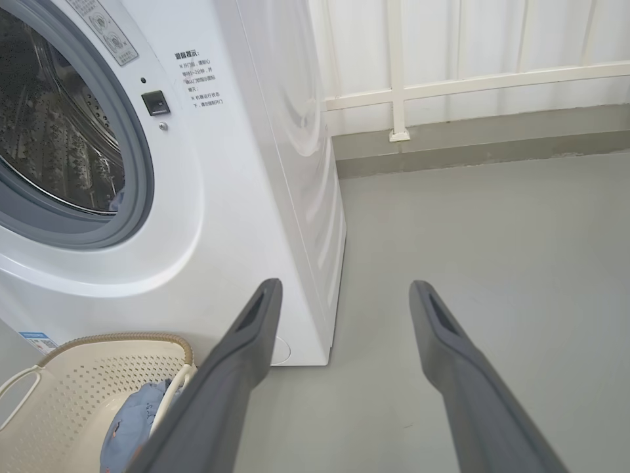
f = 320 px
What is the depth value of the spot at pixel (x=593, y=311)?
It's 51.3 centimeters away.

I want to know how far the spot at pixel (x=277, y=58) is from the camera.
About 37.6 centimeters.

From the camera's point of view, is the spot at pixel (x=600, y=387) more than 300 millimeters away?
yes

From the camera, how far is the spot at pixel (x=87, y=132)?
The spot at pixel (x=87, y=132) sits about 70.9 centimeters away.

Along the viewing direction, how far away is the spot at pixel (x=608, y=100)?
That's 101.9 centimeters.

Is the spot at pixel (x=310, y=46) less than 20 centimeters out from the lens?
no

